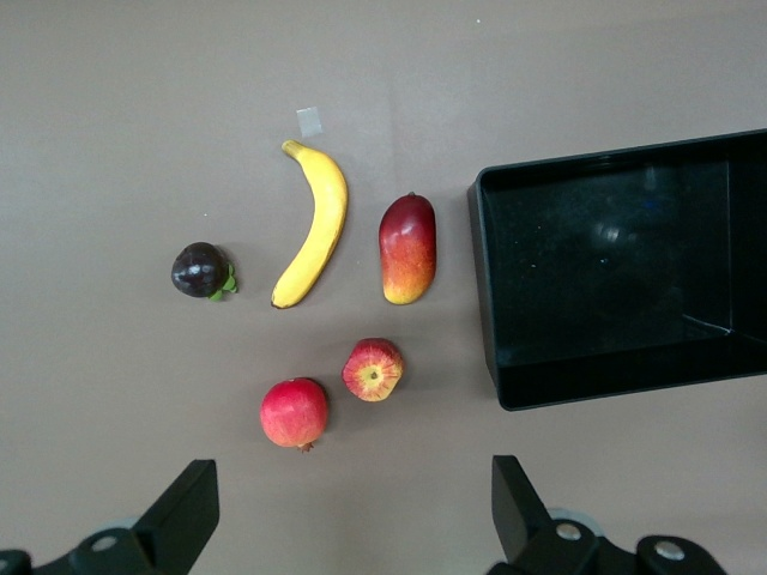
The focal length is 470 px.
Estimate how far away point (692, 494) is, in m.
0.595
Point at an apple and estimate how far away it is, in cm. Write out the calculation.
Pixel: (374, 368)
Edge pixels: (359, 396), (387, 341)
Span in the image = √((387 − 359)² + (396 − 341)²) = 62 px
Real span ≈ 7.0 cm
Distance from the camera = focal length × real span ÷ span in the image = 470 × 7.0 ÷ 62 = 53.1 cm
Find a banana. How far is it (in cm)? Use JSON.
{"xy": [326, 180], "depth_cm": 50.9}
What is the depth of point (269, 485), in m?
0.606
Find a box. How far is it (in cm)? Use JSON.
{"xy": [621, 258], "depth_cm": 54.5}
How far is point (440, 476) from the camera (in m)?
0.599
